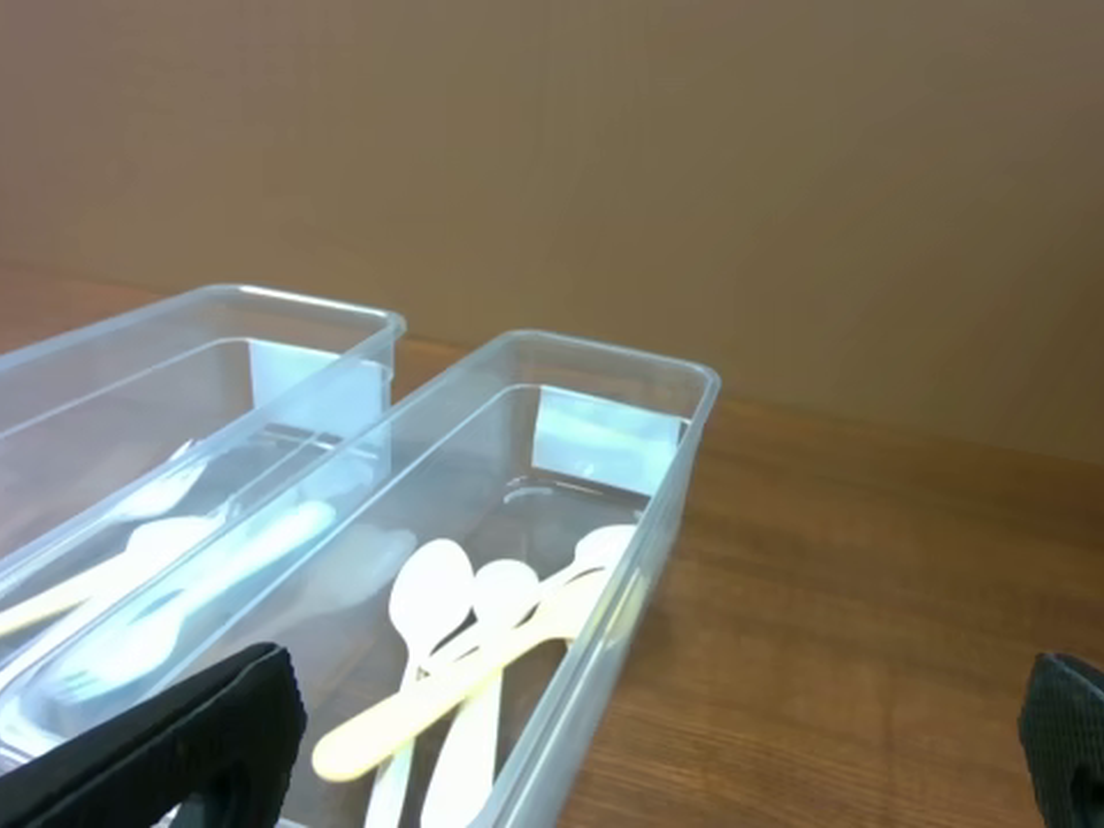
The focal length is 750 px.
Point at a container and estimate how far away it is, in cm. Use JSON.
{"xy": [235, 371], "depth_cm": 45.7}
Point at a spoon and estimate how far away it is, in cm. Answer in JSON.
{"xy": [357, 746], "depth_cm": 26.7}
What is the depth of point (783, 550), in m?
0.44
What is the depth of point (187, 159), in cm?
63.9
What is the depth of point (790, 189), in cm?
55.3
